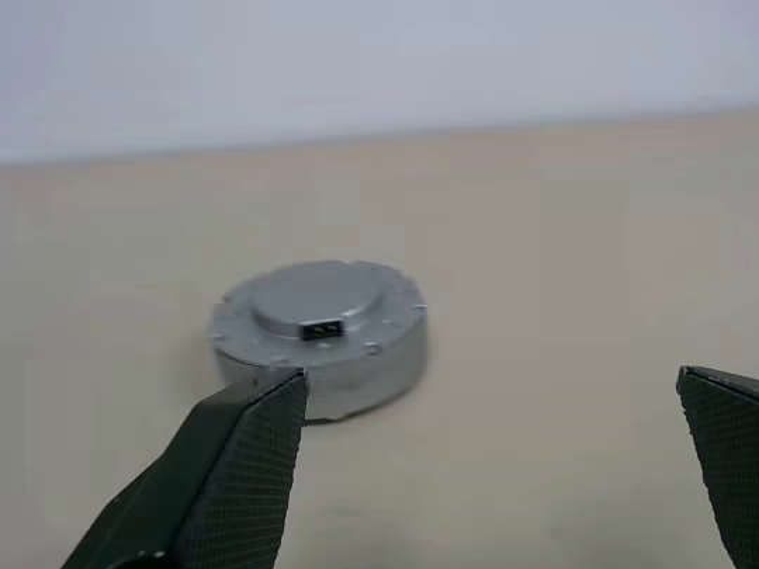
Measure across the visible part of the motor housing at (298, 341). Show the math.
True span ≈ 8.3 cm
Edge pixels: (211, 341), (427, 341)
Apparent span = 427 - 211 = 216 px
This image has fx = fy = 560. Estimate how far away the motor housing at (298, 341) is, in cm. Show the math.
Distance = focal length * true span / apparent span = 560 * 8.3 / 216 = 21.5 cm
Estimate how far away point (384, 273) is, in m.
0.246
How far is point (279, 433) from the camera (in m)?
0.084
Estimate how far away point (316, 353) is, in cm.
20.0
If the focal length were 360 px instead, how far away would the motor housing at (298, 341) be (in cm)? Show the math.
Distance = focal length * true span / apparent span = 360 * 8.3 / 216 = 13.8 cm
